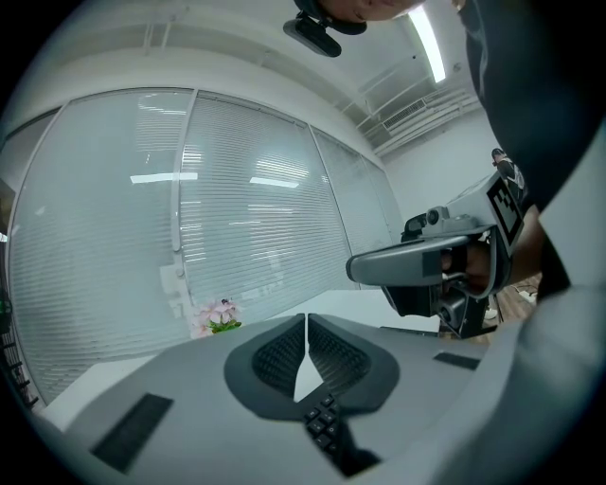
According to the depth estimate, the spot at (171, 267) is 44cm from the camera.
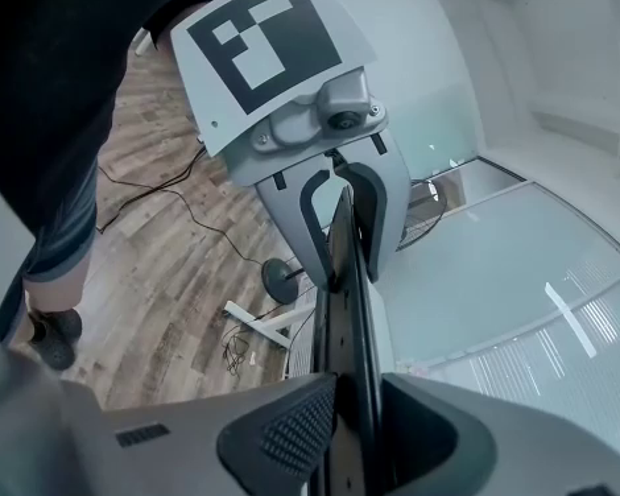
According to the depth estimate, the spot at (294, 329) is 134cm from the camera.
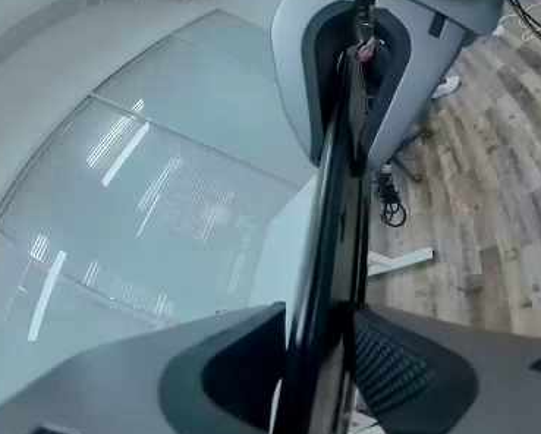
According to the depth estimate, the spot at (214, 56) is 171cm from the camera.
